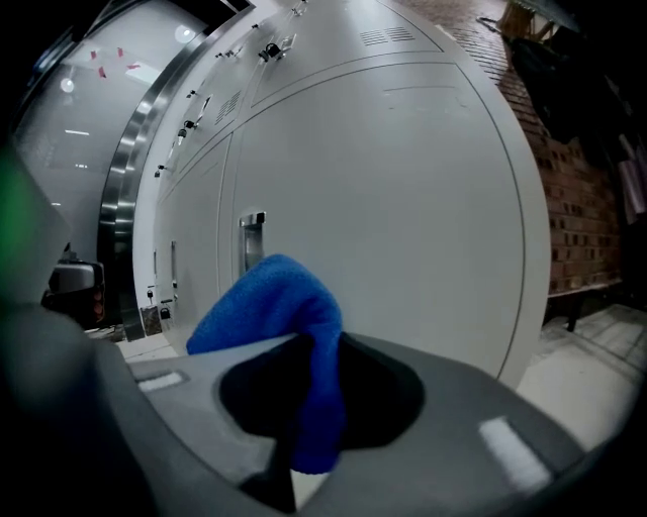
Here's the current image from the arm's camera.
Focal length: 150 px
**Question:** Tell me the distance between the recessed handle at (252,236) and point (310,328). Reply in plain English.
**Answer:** The 3D distance between the recessed handle at (252,236) and point (310,328) comes to 10.8cm.

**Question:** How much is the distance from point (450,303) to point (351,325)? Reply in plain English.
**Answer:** In the real scene, point (450,303) and point (351,325) are separated by 7.1cm, point to point.

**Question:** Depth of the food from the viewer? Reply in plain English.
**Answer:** This photo doesn't show any food.

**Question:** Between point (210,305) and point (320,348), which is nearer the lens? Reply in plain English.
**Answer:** Between point (320,348) and point (210,305), the lens is nearest to point (320,348).

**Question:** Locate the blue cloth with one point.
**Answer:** (272,298)

